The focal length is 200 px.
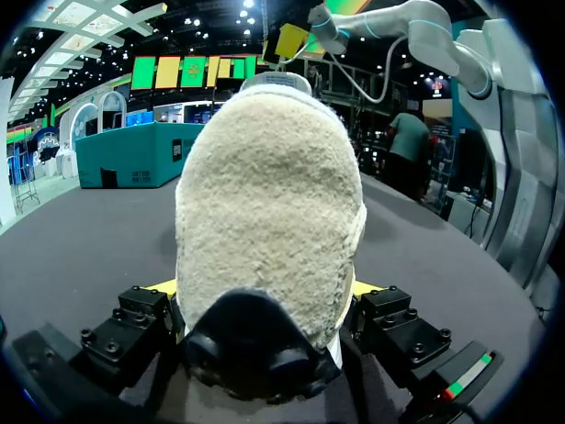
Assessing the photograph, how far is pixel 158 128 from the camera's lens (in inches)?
12.24

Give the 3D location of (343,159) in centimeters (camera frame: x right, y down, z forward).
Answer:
(2.1, -1.8, 6.2)

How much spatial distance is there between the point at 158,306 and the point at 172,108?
20.619ft

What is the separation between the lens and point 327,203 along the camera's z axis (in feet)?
0.197

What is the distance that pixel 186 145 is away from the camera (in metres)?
0.472

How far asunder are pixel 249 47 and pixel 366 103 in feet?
14.654

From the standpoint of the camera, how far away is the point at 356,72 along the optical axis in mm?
1849

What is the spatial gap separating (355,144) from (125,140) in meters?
2.510

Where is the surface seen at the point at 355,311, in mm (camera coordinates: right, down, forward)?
(35, 47, 79)

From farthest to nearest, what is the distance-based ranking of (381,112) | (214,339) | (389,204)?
(381,112) > (389,204) > (214,339)

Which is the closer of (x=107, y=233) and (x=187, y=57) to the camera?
(x=107, y=233)

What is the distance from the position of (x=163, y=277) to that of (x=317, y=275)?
0.452 feet

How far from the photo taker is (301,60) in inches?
70.56

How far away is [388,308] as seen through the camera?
6.4cm

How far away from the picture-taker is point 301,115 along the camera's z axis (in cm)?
5.8

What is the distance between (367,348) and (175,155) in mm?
502

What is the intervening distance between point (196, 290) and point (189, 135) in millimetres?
543

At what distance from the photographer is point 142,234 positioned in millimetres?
186

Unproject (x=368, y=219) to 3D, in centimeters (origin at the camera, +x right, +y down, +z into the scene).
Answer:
(13.5, 1.2, 28.4)

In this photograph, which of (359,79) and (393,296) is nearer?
(393,296)

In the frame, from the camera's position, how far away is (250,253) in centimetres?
5.5

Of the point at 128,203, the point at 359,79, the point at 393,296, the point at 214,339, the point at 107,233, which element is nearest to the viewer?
the point at 214,339

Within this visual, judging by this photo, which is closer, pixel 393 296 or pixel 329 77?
pixel 393 296
